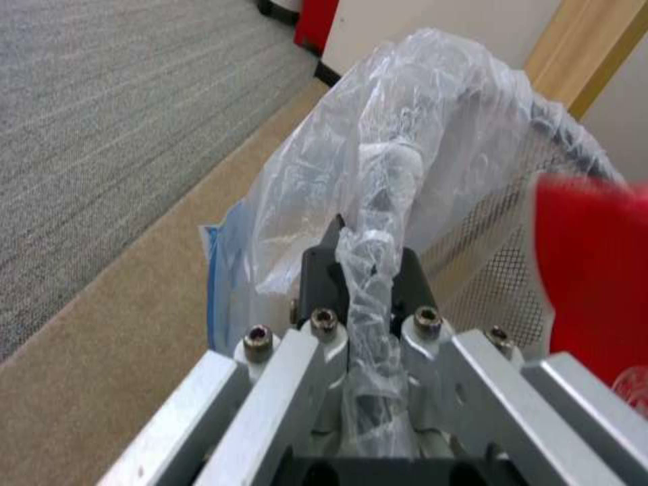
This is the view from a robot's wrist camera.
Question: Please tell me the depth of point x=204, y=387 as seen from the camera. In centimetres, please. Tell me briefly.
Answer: From where the picture was taken, point x=204, y=387 is about 7.6 centimetres away.

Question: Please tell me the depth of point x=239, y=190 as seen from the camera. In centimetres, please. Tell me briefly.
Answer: The distance between the lens and point x=239, y=190 is 73.8 centimetres.

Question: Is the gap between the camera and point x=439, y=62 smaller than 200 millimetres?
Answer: yes

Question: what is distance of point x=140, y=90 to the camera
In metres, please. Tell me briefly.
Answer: In camera coordinates, point x=140, y=90 has a depth of 0.797 metres.

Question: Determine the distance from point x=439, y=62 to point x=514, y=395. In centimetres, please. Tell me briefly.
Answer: The estimated distance from point x=514, y=395 to point x=439, y=62 is 10.7 centimetres.

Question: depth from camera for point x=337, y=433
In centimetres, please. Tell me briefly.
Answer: Looking through the camera, point x=337, y=433 is about 9.7 centimetres away.

